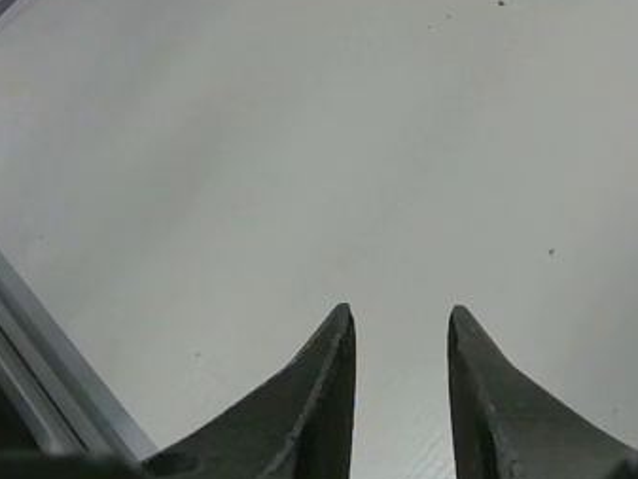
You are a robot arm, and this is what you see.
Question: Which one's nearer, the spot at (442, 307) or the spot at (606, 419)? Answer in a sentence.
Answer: Of the spot at (606, 419) and the spot at (442, 307), the one nearer the lens is the spot at (606, 419).

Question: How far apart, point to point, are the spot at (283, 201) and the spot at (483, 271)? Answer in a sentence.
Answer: The spot at (283, 201) and the spot at (483, 271) are 13.5 cm apart.

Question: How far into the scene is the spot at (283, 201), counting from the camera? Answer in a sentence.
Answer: From the lens, the spot at (283, 201) is about 44.4 cm away.

